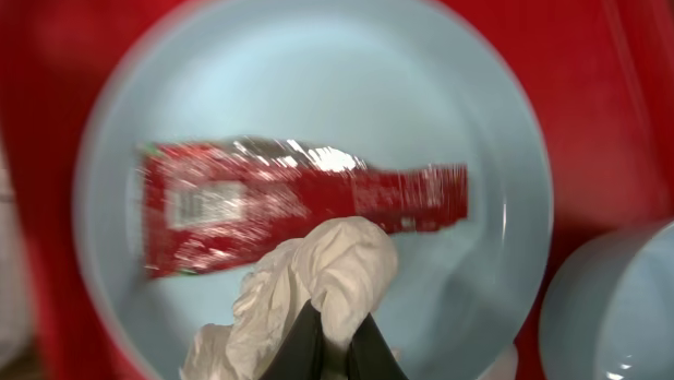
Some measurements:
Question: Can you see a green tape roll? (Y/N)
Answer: N

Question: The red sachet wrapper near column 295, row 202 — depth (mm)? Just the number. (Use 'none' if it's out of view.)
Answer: 149

